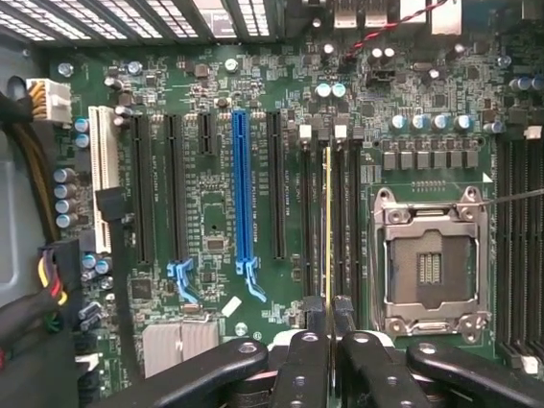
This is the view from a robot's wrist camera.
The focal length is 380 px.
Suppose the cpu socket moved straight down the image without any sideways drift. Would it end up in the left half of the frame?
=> no
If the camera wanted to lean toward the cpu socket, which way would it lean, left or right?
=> right
